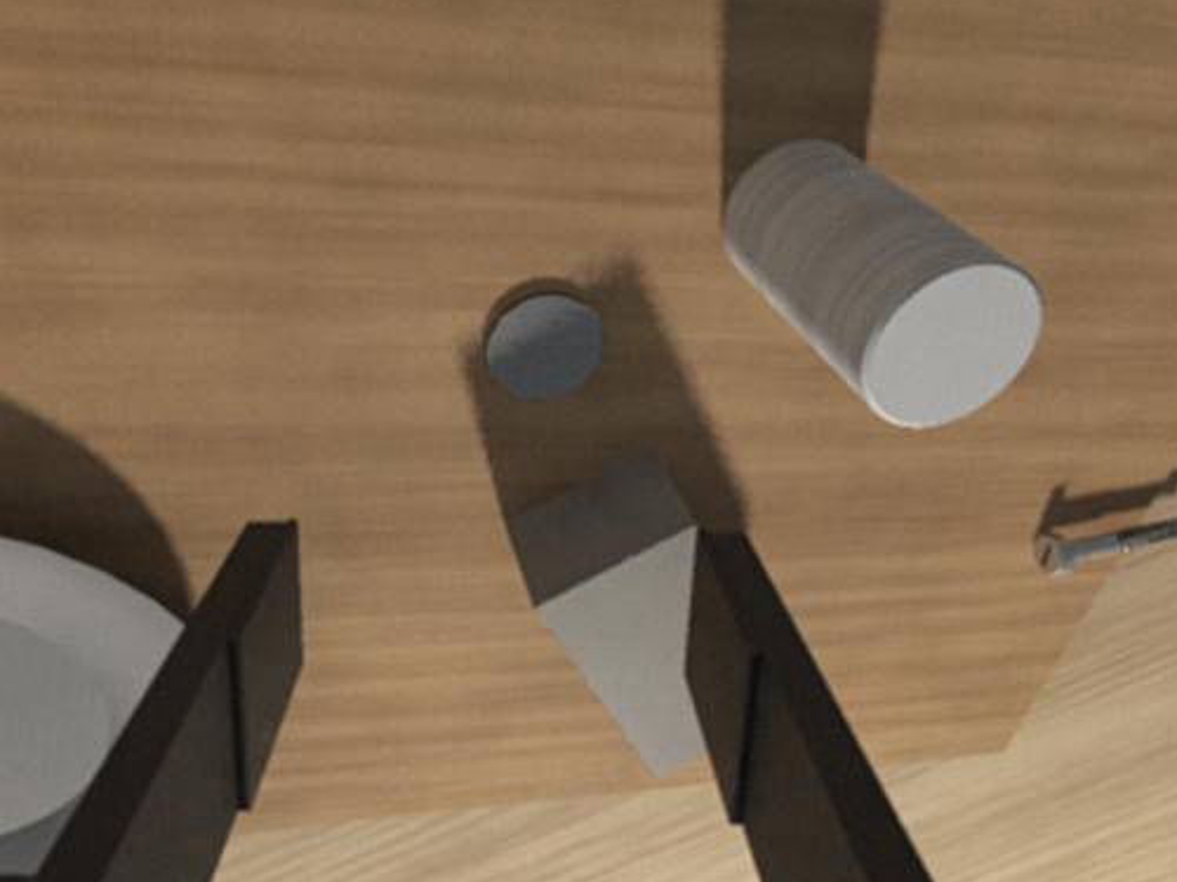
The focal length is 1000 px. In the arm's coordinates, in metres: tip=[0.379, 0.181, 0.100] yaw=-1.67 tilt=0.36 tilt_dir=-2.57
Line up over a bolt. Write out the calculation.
Bolt: pixel (1065, 549)
Going straight down, the gripper lands at: (374, 202)
Gap right in the picture ≈ 0.180 m
Gap up in the picture ≈ -0.109 m
Picture right, in the arm's axes = (cos(yaw), sin(yaw)) = (cos(-1.67), sin(-1.67)) = (-0.099, -0.995)
Picture up, in the arm's axes = (-sin(yaw), cos(yaw)) = (0.995, -0.099)
Move = gap right · picture right + gap up · picture up = 0.180 · (-0.099, -0.995) + (-0.109) · (0.995, -0.099) = (-0.126, -0.168) m
Target = tip + move = (0.379, 0.181) + (-0.126, -0.168) = (0.253, 0.013) m
Length of the move = √((-0.126)² + (-0.168)²) = 0.210 m
Lined up to begin with (within 0.02 m)? 0.210 ≥ 0.02, so no
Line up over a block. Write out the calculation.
Block: pixel (620, 598)
Going straight down, the gripper lands at: (374, 202)
Gap right in the picture ≈ 0.045 m
Gap up in the picture ≈ -0.082 m
Picture right, in the arm's axes = (cos(yaw), sin(yaw)) = (cos(-1.67), sin(-1.67)) = (-0.099, -0.995)
Picture up, in the arm's axes = (-sin(yaw), cos(yaw)) = (0.995, -0.099)
Move = gap right · picture right + gap up · picture up = 0.045 · (-0.099, -0.995) + (-0.082) · (0.995, -0.099) = (-0.086, -0.037) m
Target = tip + move = (0.379, 0.181) + (-0.086, -0.037) = (0.293, 0.144) m
Length of the move = √((-0.086)² + (-0.037)²) = 0.094 m
Lined up to begin with (within 0.02 m)? 0.094 ≥ 0.02, so no
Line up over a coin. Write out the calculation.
Coin: pixel (544, 346)
Going straight down, the gripper lands at: (374, 202)
Gap right in the picture ≈ 0.033 m
Gap up in the picture ≈ -0.033 m
Picture right, in the arm's axes = (cos(yaw), sin(yaw)) = (cos(-1.67), sin(-1.67)) = (-0.099, -0.995)
Picture up, in the arm's axes = (-sin(yaw), cos(yaw)) = (0.995, -0.099)
Move = gap right · picture right + gap up · picture up = 0.033 · (-0.099, -0.995) + (-0.033) · (0.995, -0.099) = (-0.036, -0.030) m
Target = tip + move = (0.379, 0.181) + (-0.036, -0.030) = (0.343, 0.151) m
Length of the move = √((-0.036)² + (-0.030)²) = 0.047 m
Lined up to begin with (within 0.02 m)? 0.047 ≥ 0.02, so no
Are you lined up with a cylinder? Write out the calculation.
Cylinder: pixel (881, 283)
Going straight down, the gripper lands at: (374, 202)
Gap right in the picture ≈ 0.073 m
Gap up in the picture ≈ 0.002 m
Picture right, in the arm's axes = (cos(yaw), sin(yaw)) = (cos(-1.67), sin(-1.67)) = (-0.099, -0.995)
Picture up, in the arm's axes = (-sin(yaw), cos(yaw)) = (0.995, -0.099)
Move = gap right · picture right + gap up · picture up = 0.073 · (-0.099, -0.995) + 0.002 · (0.995, -0.099) = (-0.005, -0.073) m
Target = tip + move = (0.379, 0.181) + (-0.005, -0.073) = (0.374, 0.108) m
Length of the move = √((-0.005)² + (-0.073)²) = 0.073 m
Lined up (within 0.02 m)? 0.073 ≥ 0.02, so no
